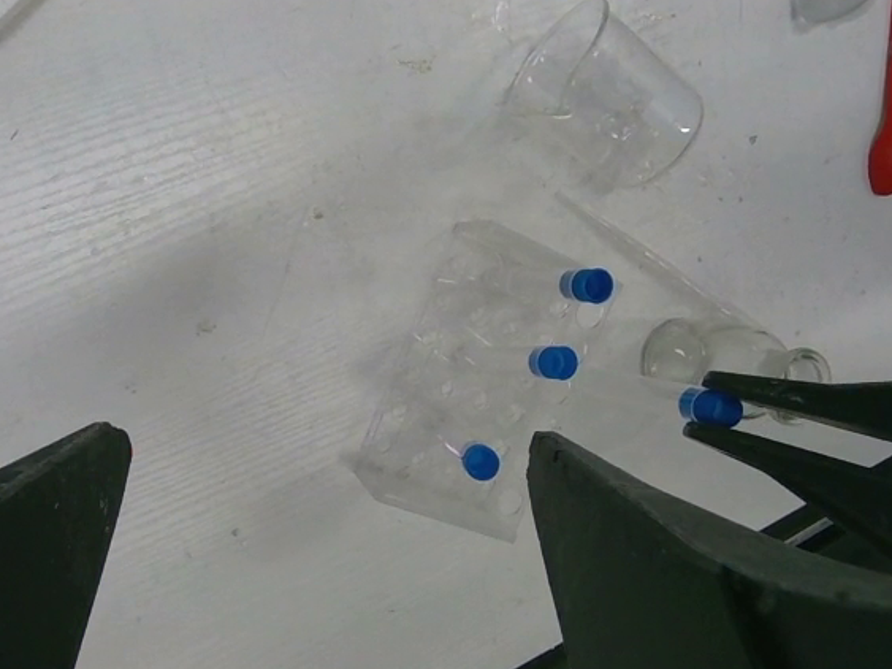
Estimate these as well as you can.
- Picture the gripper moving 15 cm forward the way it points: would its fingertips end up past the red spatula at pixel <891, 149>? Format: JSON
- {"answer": false}
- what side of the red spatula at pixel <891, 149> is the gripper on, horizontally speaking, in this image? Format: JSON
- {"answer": "left"}
